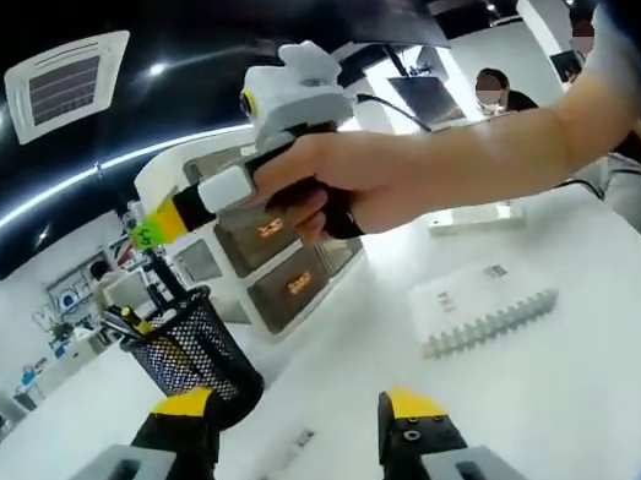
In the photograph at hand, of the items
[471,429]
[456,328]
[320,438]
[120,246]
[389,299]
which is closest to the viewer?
[471,429]

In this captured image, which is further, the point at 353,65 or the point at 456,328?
the point at 353,65

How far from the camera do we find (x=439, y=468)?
4.2cm

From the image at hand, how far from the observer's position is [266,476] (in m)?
0.095

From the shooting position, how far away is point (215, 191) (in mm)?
147

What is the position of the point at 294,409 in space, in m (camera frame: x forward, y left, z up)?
(0.155, 0.017, -0.120)

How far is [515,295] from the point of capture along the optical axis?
143mm

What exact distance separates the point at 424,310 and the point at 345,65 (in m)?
5.160

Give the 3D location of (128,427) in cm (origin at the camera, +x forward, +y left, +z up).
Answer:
(17.4, 22.0, -21.1)

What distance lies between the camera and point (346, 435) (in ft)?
0.370

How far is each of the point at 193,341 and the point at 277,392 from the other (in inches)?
3.19

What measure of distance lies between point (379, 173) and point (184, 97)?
3.911 m

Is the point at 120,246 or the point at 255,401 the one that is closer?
the point at 255,401

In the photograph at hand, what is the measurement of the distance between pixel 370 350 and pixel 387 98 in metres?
4.877

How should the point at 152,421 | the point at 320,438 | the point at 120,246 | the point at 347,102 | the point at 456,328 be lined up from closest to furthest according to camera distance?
the point at 152,421 → the point at 320,438 → the point at 456,328 → the point at 347,102 → the point at 120,246

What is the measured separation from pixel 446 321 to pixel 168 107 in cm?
398.5

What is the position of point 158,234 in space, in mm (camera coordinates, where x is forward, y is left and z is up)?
(150, 108, 6)

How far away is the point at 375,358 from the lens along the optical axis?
0.577 feet

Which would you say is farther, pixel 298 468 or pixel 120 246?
pixel 120 246

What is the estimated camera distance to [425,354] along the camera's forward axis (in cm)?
15.4

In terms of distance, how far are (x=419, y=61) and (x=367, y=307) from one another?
2195 mm

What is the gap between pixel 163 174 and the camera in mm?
247

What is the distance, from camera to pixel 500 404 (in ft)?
0.294
